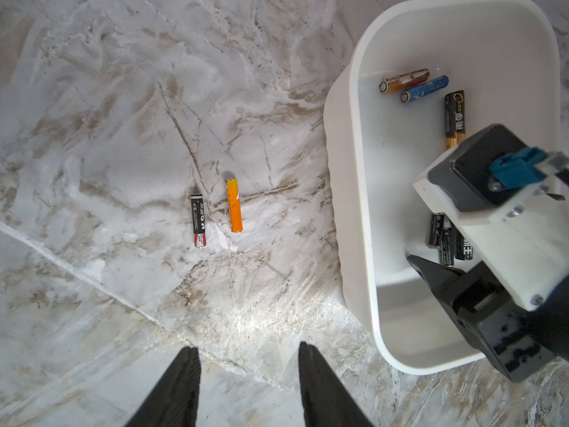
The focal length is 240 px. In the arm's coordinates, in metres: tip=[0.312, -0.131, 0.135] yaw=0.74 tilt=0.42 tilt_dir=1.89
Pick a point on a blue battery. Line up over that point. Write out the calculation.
Blue battery: at (437, 83)
Spot straight below the gripper: (226, 269)
Error right in the picture ≈ 0.195 m
Error up in the picture ≈ 0.157 m
Picture right, in the arm's axes = (cos(yaw), sin(yaw)) = (cos(0.74), sin(0.74)) = (0.738, 0.674)
Picture up, in the arm's axes = (-sin(yaw), cos(yaw)) = (-0.674, 0.738)
Move = error right · picture right + error up · picture up = 0.195 · (0.738, 0.674) + 0.157 · (-0.674, 0.738) = (0.038, 0.247) m
Target = tip + move = (0.312, -0.131) + (0.038, 0.247) = (0.350, 0.116) m
Length of the move = √(0.038² + 0.247²) = 0.250 m
Lined up to begin with (within 0.02 m)? 0.250 ≥ 0.02, so no
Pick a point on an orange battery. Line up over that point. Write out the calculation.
Orange battery: at (231, 184)
Spot straight below the gripper: (226, 269)
Error right in the picture ≈ 0.005 m
Error up in the picture ≈ 0.072 m
Picture right, in the arm's axes = (cos(yaw), sin(yaw)) = (cos(0.74), sin(0.74)) = (0.738, 0.674)
Picture up, in the arm's axes = (-sin(yaw), cos(yaw)) = (-0.674, 0.738)
Move = error right · picture right + error up · picture up = 0.005 · (0.738, 0.674) + 0.072 · (-0.674, 0.738) = (-0.045, 0.057) m
Target = tip + move = (0.312, -0.131) + (-0.045, 0.057) = (0.267, -0.074) m
Length of the move = √((-0.045)² + 0.057²) = 0.073 m
Lined up to begin with (within 0.02 m)? 0.073 ≥ 0.02, so no
